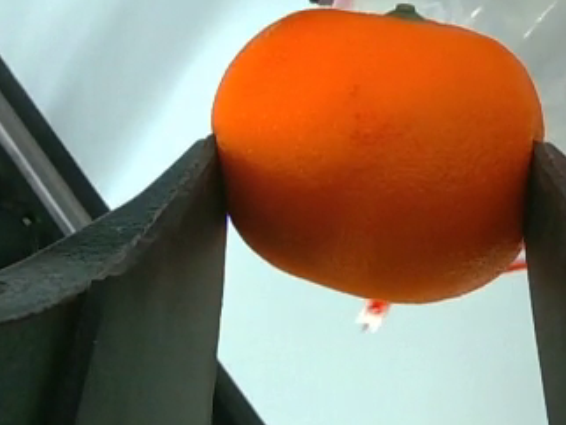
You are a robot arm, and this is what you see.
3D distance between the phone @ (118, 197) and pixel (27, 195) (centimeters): Not in view.
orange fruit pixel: (377, 120)
